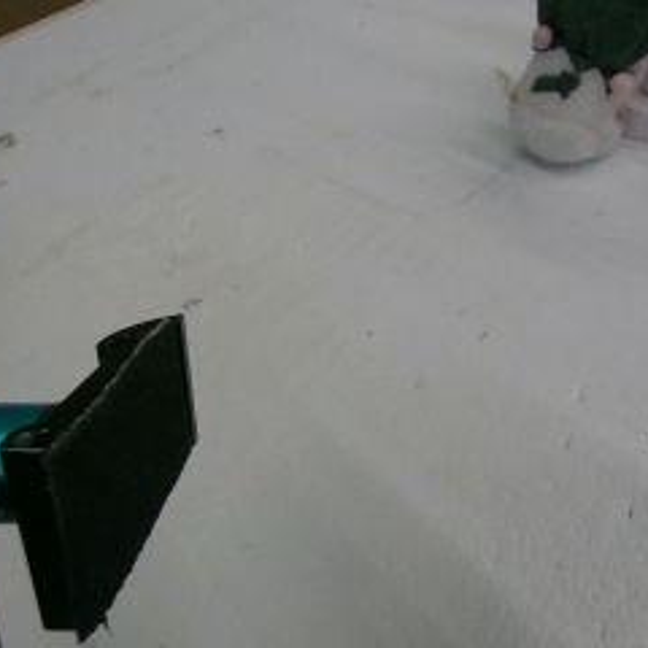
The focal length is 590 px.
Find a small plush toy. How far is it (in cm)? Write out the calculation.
Location: (598, 36)
Opposite edges: (533, 34), (633, 88)
Apparent size = sqrt((633 - 533)^2 + (88 - 34)^2) = 114 px
True size: about 5.0 cm
Depth = focal length * true size / apparent size = 590 * 5.0 / 114 = 25.9 cm
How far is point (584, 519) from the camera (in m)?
0.170
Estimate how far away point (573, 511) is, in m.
0.172
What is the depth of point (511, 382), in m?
0.208
